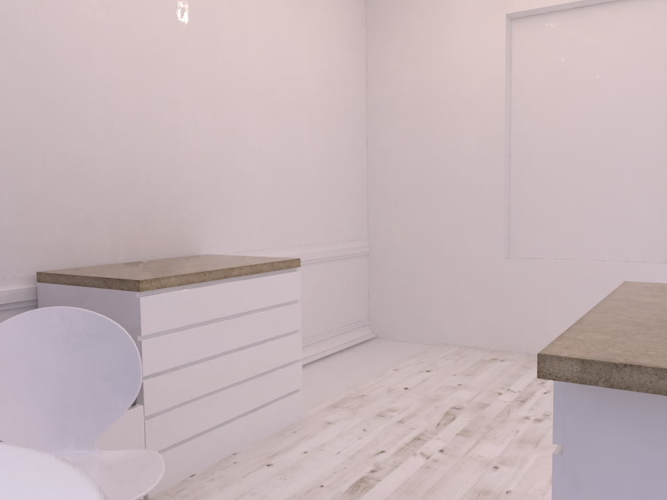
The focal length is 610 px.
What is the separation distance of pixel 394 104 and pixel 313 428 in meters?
2.88

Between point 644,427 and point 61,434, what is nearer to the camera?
point 644,427

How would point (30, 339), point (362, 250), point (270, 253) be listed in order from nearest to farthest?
point (30, 339), point (270, 253), point (362, 250)

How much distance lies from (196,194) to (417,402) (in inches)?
67.5

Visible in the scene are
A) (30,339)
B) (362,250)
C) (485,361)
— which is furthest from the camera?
(362,250)

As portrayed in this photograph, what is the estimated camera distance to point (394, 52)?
493 cm

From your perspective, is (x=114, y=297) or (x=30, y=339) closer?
(x=30, y=339)

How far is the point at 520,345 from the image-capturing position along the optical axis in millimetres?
4548

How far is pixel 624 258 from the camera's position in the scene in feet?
14.0

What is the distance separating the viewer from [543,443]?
2.83 metres

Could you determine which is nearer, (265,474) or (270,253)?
(265,474)

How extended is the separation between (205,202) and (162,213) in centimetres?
33

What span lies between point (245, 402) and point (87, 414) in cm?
119

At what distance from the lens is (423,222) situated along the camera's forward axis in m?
4.90

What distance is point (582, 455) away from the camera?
3.88 ft

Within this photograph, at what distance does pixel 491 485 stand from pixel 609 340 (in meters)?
1.44

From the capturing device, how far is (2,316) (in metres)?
2.55

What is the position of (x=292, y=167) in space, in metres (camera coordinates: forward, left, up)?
(4.24, 0.29, 0.57)

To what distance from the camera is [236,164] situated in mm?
3751

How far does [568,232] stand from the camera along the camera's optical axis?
444 centimetres

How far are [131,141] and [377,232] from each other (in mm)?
2502

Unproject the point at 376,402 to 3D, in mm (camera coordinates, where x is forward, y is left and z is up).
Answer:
(3445, -245, -861)

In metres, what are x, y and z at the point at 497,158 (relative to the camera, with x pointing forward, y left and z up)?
(4.54, -1.22, 0.68)
